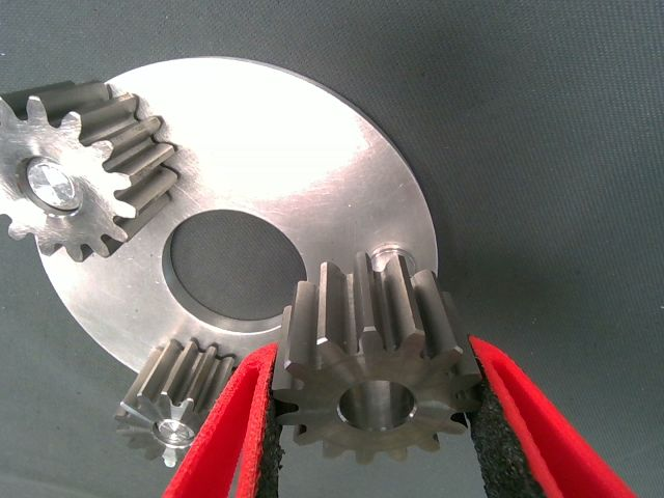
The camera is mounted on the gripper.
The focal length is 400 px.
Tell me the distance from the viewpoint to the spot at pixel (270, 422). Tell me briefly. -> 0.074m, roughly.
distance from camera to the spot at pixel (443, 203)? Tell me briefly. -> Estimated at 0.126m.
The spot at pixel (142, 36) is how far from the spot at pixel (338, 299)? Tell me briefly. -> That's roughly 0.089m.
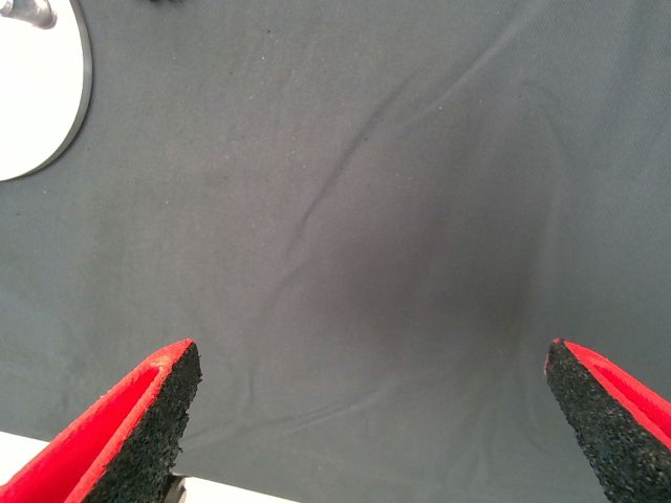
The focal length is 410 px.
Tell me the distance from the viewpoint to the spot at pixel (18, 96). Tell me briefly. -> 0.195m, roughly.
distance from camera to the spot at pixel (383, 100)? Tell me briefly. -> Estimated at 0.199m.
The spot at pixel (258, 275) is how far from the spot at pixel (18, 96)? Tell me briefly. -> That's roughly 0.146m.
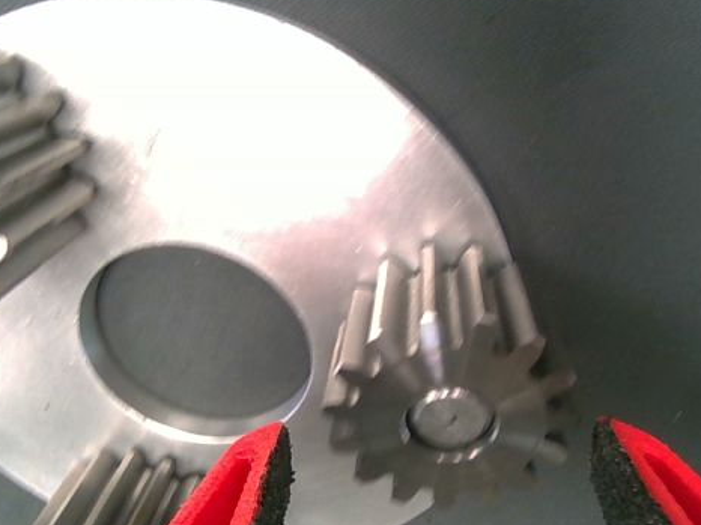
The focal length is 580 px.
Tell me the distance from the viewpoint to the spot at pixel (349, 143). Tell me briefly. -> 0.102m, roughly.
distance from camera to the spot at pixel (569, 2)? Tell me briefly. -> Estimated at 0.094m.
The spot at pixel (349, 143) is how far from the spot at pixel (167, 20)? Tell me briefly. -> That's roughly 0.034m.
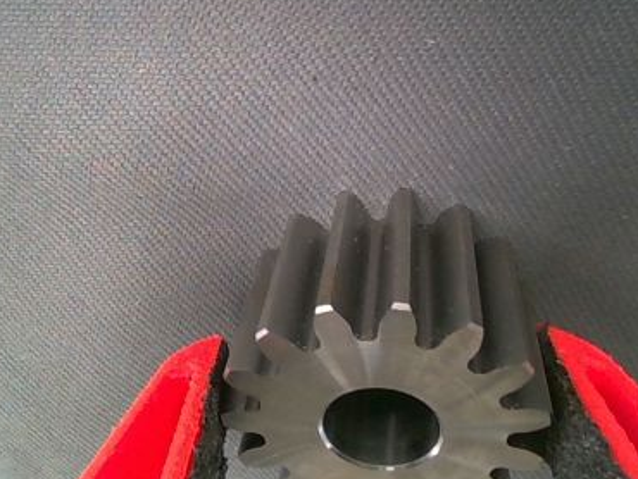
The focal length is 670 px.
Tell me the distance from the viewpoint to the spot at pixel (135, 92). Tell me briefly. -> 0.090m, roughly.
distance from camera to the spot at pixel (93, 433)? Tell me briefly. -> Estimated at 0.134m.
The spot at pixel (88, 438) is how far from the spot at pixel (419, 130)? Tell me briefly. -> That's roughly 0.093m.
